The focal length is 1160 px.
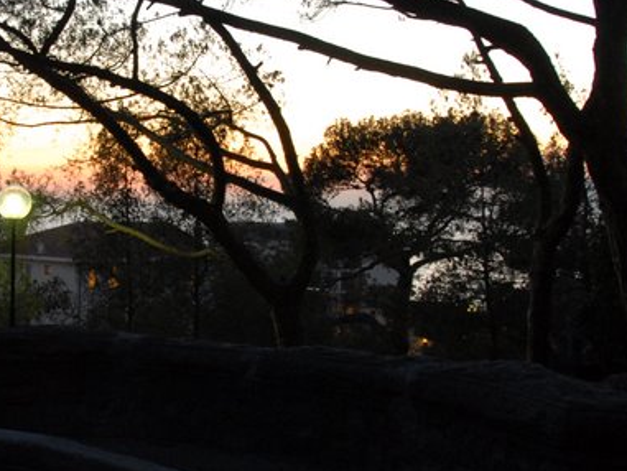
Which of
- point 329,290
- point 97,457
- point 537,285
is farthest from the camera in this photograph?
point 329,290

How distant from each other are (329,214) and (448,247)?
879 cm

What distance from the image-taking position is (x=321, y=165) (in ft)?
78.6

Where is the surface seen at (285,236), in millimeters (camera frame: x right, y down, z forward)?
(-686, 15, 27859)

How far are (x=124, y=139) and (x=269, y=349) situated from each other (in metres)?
6.30

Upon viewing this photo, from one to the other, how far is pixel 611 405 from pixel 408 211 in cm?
2055

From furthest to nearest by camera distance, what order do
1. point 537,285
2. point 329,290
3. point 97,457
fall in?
point 329,290, point 537,285, point 97,457

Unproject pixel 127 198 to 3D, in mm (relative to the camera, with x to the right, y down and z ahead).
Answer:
(-3644, -725, 22520)

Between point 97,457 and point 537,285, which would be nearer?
point 97,457

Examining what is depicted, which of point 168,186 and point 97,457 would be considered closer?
point 97,457

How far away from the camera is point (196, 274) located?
1035 inches

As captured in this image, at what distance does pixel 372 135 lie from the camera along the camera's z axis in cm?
2432

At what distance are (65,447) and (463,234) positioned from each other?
20935mm

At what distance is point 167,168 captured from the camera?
1584 cm

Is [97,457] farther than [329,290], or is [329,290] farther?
[329,290]

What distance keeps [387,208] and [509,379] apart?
20312 mm

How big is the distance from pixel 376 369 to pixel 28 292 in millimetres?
23435

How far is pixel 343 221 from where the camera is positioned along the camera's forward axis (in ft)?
53.0

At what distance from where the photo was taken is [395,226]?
82.1 ft

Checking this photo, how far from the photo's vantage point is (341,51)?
9092mm

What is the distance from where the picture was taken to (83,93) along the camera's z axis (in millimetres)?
11653

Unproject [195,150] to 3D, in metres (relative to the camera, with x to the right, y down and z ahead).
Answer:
(-1.48, -1.06, 14.40)

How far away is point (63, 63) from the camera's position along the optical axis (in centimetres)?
1111
